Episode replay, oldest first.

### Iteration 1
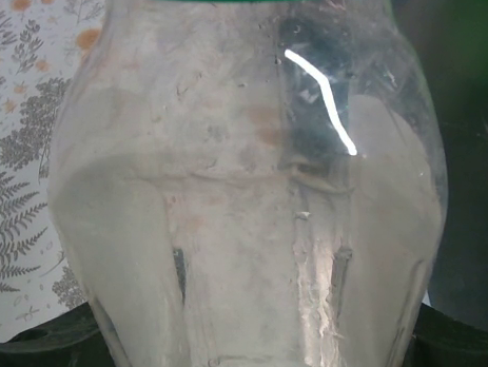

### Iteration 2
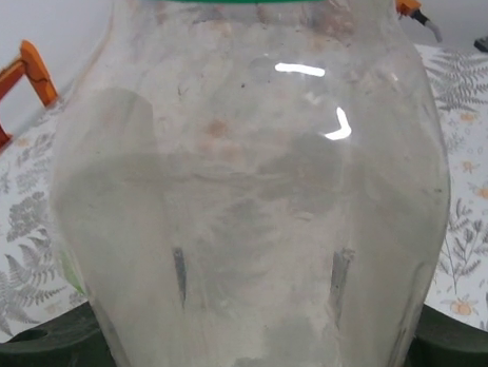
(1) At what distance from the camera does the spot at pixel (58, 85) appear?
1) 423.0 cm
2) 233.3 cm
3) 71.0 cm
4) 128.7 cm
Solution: 3
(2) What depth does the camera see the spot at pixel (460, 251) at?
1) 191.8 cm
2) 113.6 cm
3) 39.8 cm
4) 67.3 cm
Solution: 3
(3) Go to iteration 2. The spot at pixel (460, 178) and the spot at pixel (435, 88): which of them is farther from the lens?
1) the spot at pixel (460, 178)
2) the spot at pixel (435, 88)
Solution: 2
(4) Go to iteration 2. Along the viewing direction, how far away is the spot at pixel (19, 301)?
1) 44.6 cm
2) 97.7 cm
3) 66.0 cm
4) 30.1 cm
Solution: 1
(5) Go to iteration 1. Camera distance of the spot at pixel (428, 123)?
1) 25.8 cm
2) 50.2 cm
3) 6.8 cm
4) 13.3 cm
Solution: 2
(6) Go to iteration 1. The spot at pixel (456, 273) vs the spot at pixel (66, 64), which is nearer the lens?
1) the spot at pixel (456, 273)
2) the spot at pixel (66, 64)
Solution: 1
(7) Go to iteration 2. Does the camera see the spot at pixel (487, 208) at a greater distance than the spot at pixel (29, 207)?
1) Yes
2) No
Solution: 2
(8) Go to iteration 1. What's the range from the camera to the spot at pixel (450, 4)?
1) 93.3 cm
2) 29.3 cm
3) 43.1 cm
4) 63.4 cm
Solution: 4
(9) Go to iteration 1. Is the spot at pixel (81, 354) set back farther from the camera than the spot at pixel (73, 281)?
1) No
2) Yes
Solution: 1
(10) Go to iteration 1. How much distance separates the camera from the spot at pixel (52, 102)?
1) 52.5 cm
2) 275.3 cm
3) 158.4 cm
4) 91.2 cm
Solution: 1
